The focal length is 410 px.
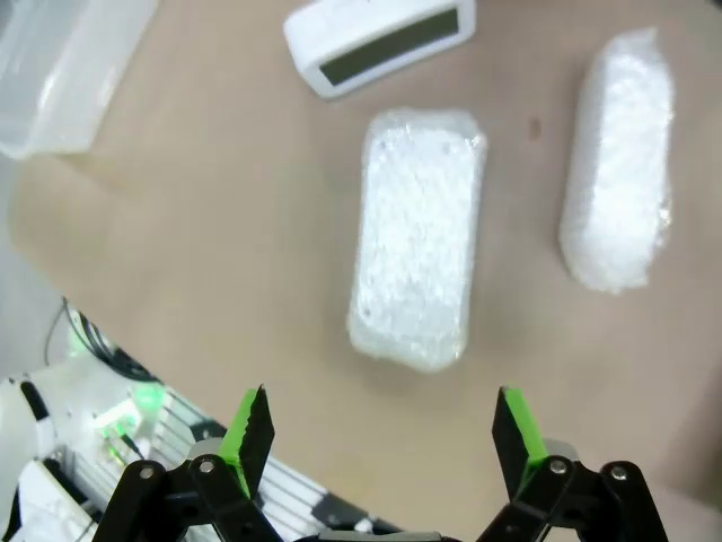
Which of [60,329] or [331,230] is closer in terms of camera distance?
[331,230]

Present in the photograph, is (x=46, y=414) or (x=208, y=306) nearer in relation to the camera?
(x=208, y=306)

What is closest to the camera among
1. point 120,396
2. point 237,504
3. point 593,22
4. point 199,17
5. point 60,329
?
point 237,504

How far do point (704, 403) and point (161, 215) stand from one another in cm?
54.2

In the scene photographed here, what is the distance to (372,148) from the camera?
0.864ft

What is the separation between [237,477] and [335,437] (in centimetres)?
26.2

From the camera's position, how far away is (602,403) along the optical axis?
285mm

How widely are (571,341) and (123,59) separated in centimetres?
52.3

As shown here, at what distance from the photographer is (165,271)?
0.371m

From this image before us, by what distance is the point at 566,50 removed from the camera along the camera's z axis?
10.61 inches

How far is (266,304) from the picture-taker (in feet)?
1.139

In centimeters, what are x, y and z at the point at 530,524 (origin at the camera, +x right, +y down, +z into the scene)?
(3.6, 5.1, 7.0)

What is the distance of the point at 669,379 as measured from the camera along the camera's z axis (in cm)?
26.9

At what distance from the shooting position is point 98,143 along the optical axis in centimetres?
38.5

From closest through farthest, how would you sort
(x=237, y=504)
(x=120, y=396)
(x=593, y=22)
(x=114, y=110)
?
(x=237, y=504), (x=593, y=22), (x=114, y=110), (x=120, y=396)

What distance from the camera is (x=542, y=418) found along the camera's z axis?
0.980 feet

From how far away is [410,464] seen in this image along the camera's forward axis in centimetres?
32.8

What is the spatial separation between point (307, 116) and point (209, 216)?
126mm

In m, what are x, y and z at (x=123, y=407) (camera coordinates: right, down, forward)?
(-0.363, 0.193, 0.532)

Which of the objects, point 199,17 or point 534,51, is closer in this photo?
point 534,51

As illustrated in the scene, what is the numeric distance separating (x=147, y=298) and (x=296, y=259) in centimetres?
17.4

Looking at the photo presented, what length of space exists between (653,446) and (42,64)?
0.808 meters

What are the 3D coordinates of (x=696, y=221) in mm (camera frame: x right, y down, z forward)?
(278, -48, 255)
